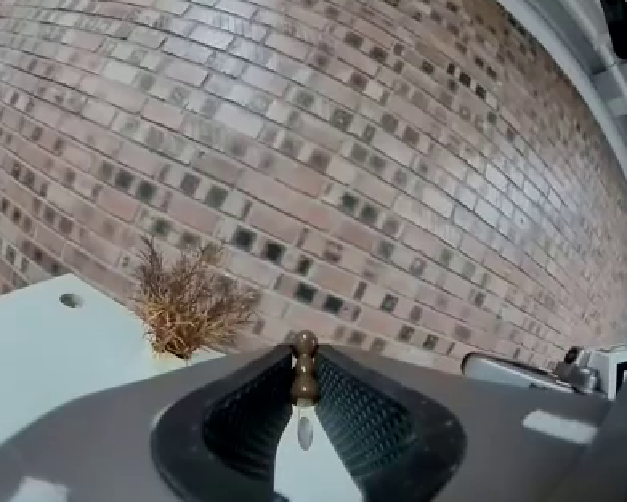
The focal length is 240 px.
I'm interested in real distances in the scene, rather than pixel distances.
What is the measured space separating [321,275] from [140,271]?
438mm

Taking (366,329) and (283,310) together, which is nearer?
(283,310)

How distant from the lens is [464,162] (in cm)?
62.0

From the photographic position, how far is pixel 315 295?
586mm

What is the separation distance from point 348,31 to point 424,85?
0.847 feet

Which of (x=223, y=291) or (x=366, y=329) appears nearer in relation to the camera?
(x=223, y=291)

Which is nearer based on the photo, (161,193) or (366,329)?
(161,193)

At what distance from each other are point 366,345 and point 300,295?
0.235 metres

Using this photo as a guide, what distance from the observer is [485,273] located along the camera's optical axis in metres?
0.683

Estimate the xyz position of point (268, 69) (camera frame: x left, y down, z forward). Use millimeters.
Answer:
(104, -437, 487)

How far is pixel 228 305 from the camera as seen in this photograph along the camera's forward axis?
40.9 centimetres

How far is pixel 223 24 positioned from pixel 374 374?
0.758 metres

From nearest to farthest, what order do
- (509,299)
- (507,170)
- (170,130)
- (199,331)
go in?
(199,331) → (170,130) → (507,170) → (509,299)

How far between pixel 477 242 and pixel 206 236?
2.467 feet

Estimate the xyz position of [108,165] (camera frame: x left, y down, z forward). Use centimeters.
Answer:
(48.9, -19.8, 44.4)

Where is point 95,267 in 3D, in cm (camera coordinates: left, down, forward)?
(53.7, 4.8, 46.9)

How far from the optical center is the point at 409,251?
0.618 meters

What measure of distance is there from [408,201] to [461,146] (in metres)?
0.253

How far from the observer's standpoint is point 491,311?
71.2 cm

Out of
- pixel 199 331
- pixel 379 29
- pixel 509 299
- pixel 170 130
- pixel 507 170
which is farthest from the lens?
pixel 509 299

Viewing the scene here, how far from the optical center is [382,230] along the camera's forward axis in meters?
0.595

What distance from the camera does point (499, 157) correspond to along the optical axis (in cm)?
64.6

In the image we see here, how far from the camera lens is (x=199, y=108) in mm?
470
